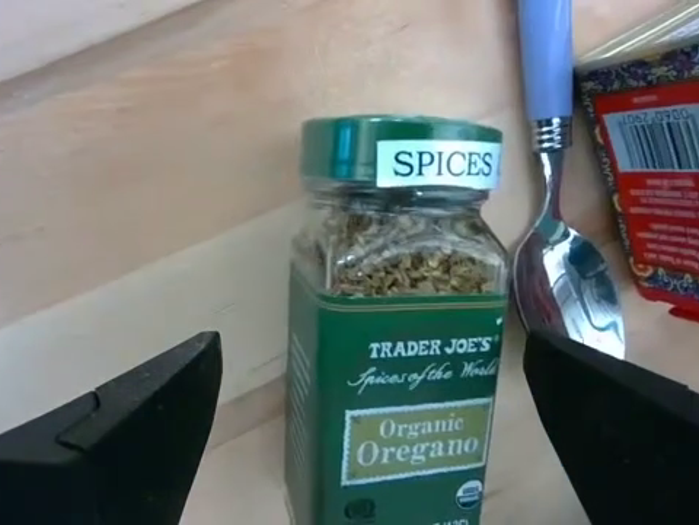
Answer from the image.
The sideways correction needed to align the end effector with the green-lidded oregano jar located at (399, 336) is 0.3cm to the right.
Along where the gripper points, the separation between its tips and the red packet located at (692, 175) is 2.1cm.
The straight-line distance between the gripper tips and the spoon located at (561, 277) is 6.3cm.
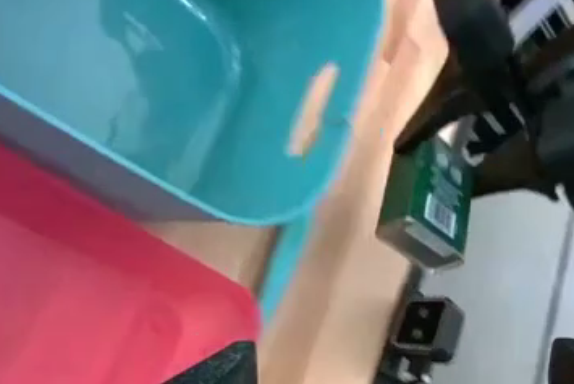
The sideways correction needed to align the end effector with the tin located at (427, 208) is 3.1cm to the right.
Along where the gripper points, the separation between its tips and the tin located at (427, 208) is 21.9cm.
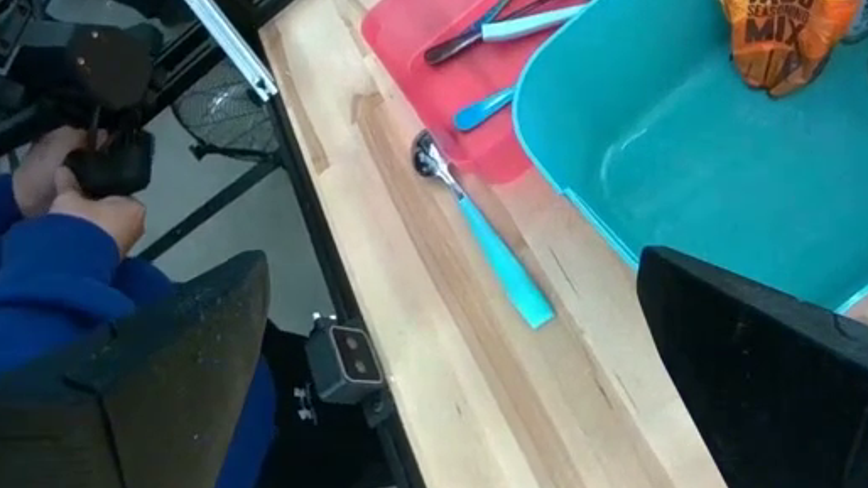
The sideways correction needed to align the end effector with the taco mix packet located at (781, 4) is 19.2cm to the right.
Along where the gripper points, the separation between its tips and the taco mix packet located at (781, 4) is 22.1cm.
